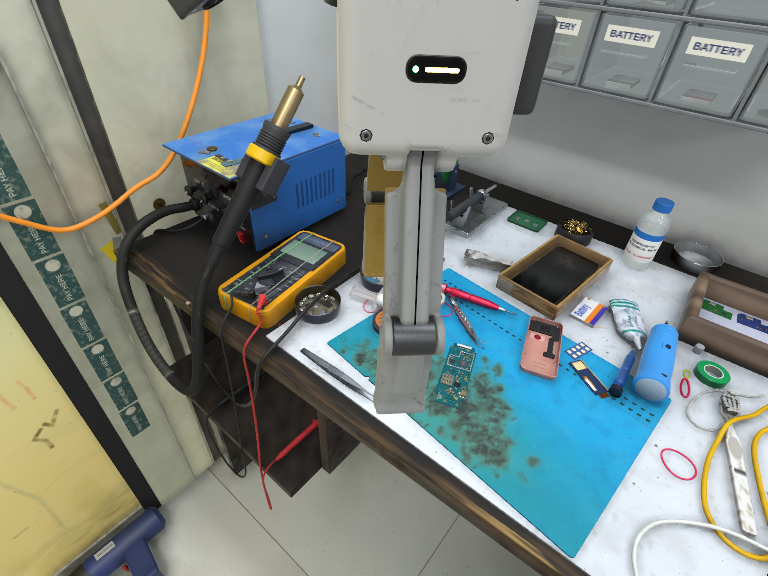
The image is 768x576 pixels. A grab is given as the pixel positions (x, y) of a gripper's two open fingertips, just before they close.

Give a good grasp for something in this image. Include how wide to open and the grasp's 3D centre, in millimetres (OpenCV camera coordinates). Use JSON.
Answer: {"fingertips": [[534, 345], [567, 356]], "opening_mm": 41, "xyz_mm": [210, 79, 544]}

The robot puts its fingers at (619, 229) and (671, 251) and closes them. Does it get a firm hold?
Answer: Yes

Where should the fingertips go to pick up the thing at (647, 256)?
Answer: [[623, 231], [668, 247]]

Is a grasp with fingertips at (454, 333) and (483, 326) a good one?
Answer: Yes

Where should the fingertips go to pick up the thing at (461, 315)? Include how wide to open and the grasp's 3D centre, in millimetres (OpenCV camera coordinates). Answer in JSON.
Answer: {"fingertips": [[446, 325], [480, 320]], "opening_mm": 48, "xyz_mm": [106, 46, 576]}

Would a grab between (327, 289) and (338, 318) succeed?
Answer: No

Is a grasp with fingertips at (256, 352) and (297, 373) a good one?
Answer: No

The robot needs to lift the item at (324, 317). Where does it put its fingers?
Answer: [[305, 303], [343, 320]]

